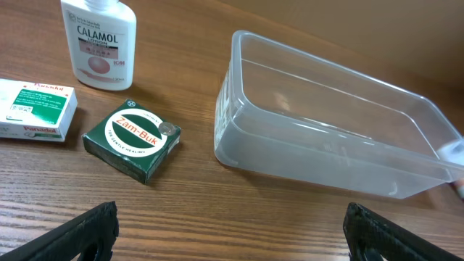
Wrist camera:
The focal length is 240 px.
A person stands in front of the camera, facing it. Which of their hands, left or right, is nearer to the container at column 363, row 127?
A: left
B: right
A
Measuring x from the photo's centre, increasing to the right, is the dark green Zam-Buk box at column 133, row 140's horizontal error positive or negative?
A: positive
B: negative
B
